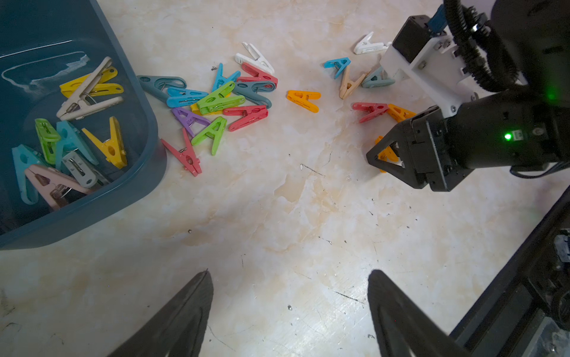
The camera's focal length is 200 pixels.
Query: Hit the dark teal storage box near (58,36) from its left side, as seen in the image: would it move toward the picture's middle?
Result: Yes
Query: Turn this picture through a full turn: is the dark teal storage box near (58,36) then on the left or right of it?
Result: Left
